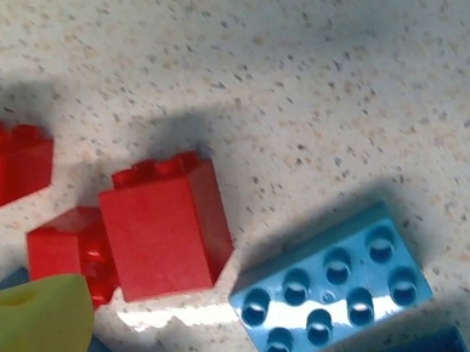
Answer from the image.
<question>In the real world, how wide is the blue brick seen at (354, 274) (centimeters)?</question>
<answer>3.4 centimeters.</answer>
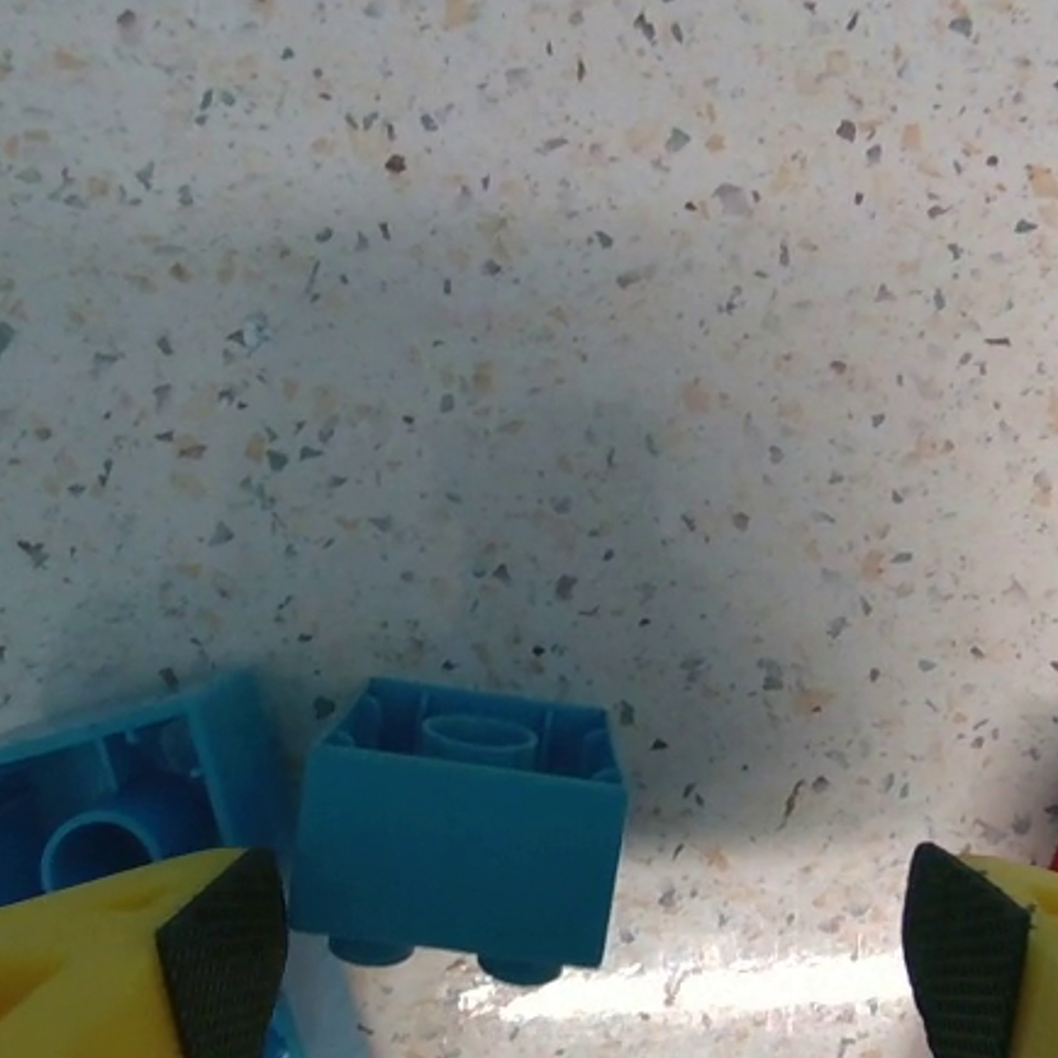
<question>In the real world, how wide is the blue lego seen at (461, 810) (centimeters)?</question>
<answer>3.0 centimeters.</answer>
